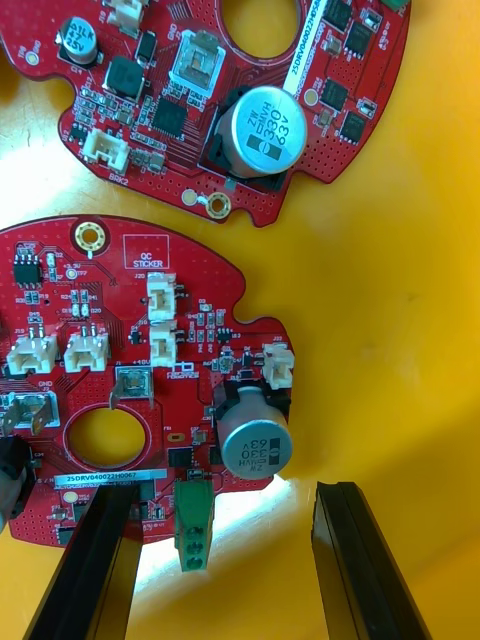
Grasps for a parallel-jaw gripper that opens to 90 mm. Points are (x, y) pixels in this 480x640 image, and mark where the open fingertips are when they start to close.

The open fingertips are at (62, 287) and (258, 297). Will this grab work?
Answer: Yes

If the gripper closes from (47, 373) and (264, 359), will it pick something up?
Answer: No

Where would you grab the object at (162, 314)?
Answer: [[111, 319], [209, 300]]

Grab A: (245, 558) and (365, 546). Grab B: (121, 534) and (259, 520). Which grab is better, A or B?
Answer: B

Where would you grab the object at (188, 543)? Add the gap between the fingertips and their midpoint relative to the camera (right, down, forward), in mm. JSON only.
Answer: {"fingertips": [[132, 512], [248, 517]], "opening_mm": 31, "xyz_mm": [-10, 55, 105]}

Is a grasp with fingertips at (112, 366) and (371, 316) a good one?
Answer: No

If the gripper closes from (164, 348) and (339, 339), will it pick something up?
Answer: No

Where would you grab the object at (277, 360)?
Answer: [[165, 405], [331, 392]]

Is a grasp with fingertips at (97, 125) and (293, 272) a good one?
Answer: No

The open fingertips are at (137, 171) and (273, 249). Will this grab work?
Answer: No

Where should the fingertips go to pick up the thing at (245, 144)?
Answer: [[206, 51], [284, 222]]

